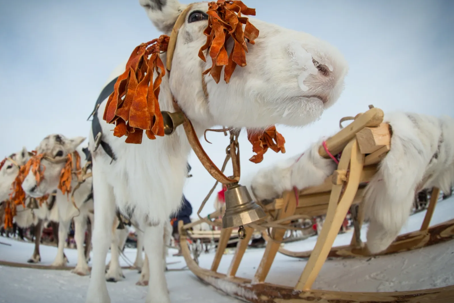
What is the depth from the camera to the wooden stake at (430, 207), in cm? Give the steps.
Edge pixels: (437, 188), (423, 230)
Real size parallel to the image plane ≈ 38.4 cm
Apparent size = √((437 - 423)² + (230 - 188)²) = 44 px
Focal length ≈ 270 px
Distance from the camera = focal length × real size / apparent size = 270 × 38.4 / 44 = 235.6 cm
